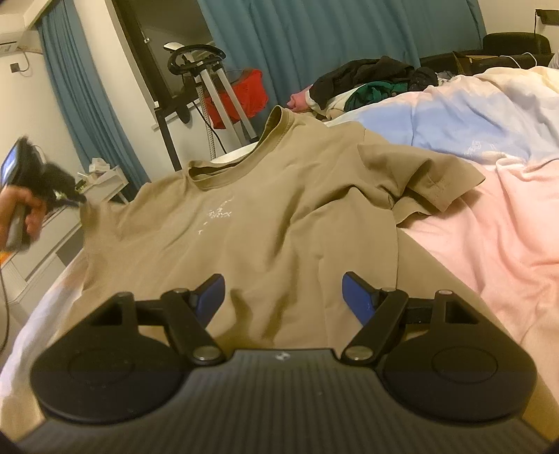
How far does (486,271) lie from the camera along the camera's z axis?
12.4 cm

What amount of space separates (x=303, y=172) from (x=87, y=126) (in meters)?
2.02

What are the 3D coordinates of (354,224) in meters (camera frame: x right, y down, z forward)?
(0.051, 0.004, 0.181)

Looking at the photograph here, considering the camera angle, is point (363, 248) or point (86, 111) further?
point (86, 111)

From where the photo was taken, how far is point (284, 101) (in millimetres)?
1390

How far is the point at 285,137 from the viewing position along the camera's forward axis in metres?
0.40

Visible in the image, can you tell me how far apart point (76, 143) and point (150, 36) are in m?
0.99

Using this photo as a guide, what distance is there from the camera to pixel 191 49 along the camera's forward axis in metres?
0.89

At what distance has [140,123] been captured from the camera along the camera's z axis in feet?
5.12

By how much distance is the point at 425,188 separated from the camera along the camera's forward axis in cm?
19.1

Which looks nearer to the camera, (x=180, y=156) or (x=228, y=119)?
(x=228, y=119)

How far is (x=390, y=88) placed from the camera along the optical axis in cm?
93.4

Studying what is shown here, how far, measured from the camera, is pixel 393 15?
104.5 centimetres

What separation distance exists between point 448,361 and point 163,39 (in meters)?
2.07

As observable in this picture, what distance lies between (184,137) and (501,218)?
1.77 meters

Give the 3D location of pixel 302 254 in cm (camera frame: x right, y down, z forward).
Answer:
(1.3, 2.6, 18.5)

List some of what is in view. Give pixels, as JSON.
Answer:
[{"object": "tan T-shirt", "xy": [280, 216]}]

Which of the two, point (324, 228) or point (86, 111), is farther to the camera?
point (86, 111)
